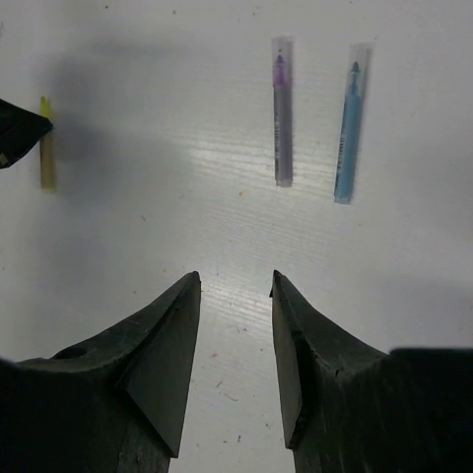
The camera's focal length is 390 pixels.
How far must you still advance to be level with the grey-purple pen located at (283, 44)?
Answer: ~24.0 cm
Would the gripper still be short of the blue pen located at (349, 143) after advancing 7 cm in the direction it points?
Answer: Yes
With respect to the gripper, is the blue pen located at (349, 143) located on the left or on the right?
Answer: Right
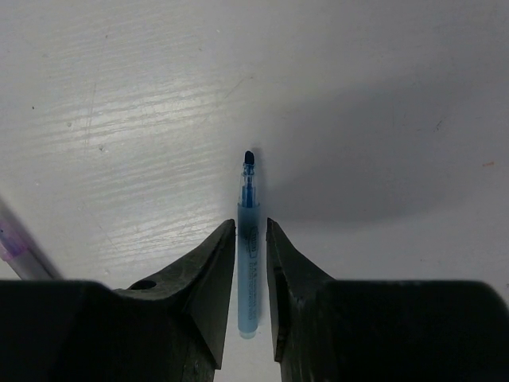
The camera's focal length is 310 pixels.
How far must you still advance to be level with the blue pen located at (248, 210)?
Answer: ~0.6 cm
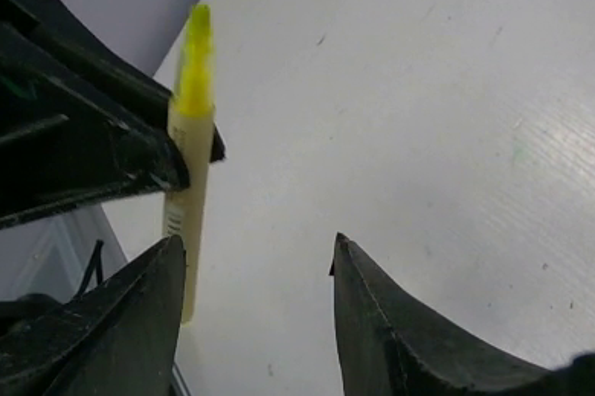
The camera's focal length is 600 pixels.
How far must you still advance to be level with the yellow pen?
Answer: ~1.9 cm
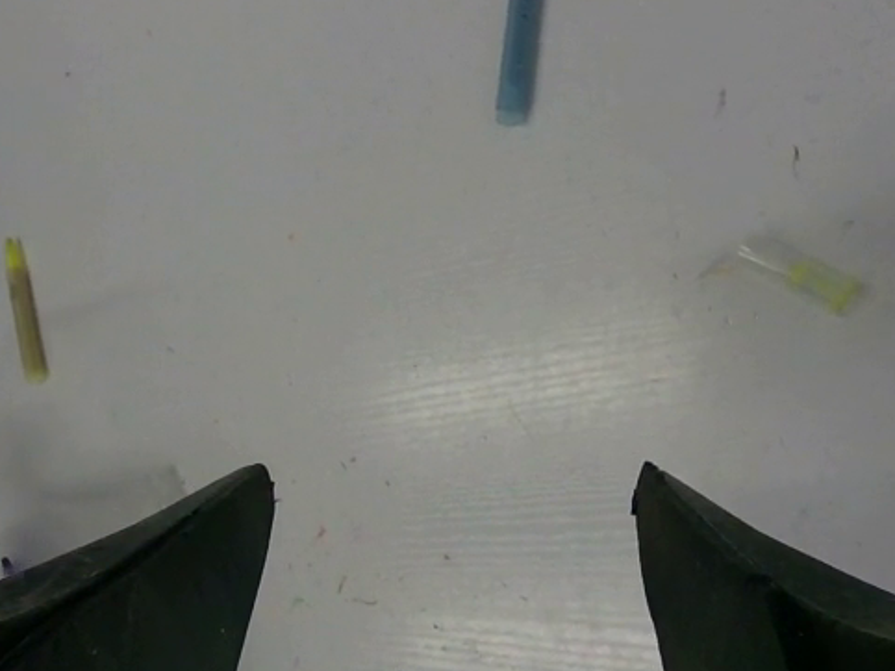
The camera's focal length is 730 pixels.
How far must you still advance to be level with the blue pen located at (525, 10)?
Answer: ~23.7 cm
